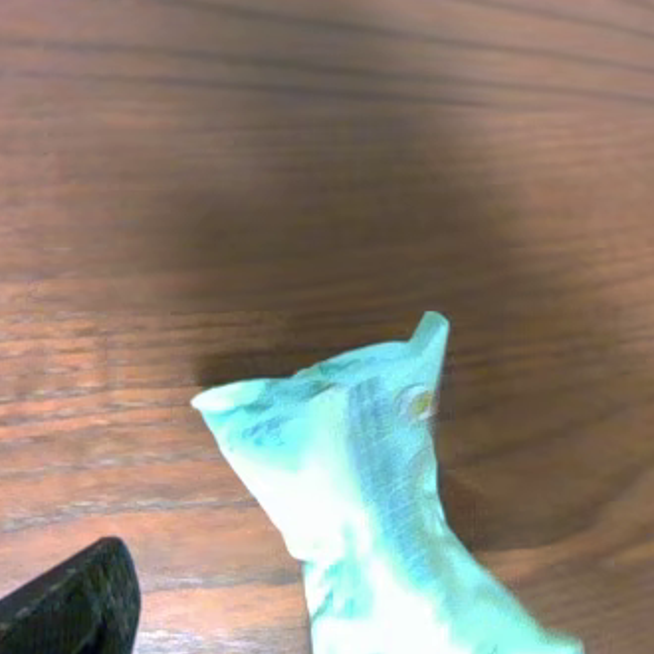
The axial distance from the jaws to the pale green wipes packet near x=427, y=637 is 0.069 m.
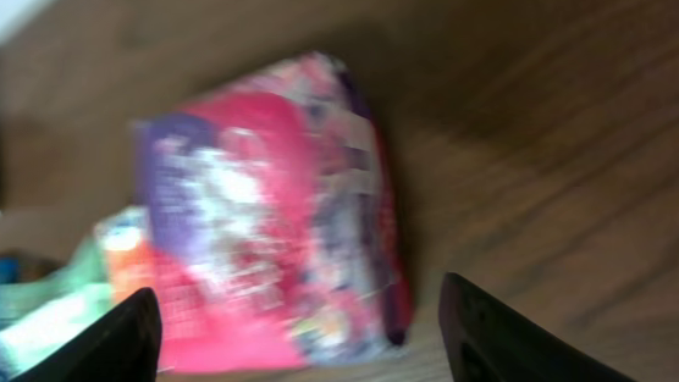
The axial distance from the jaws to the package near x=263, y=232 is 0.069 m.
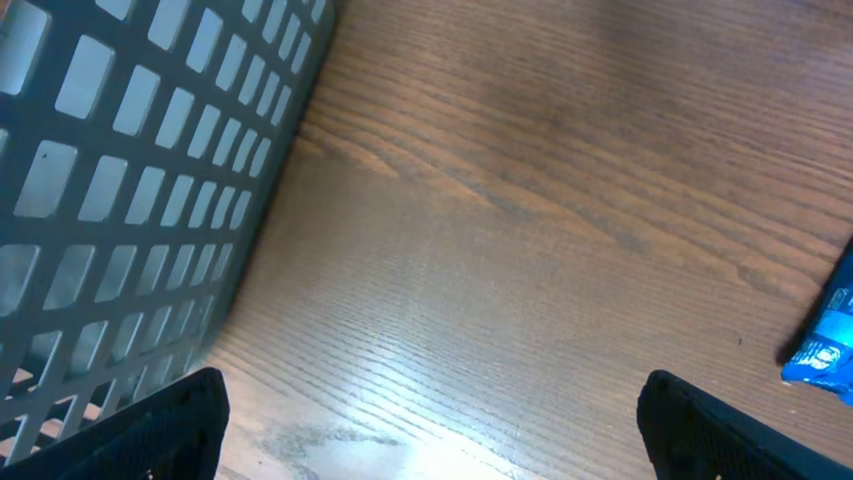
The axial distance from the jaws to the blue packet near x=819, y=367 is 0.134 m.
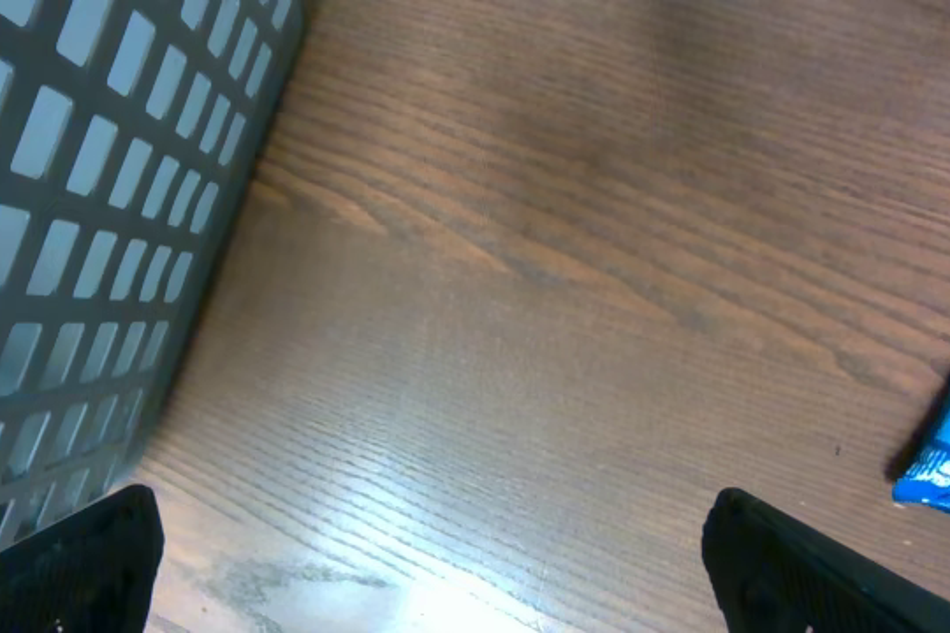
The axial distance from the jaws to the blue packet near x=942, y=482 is 0.134 m.
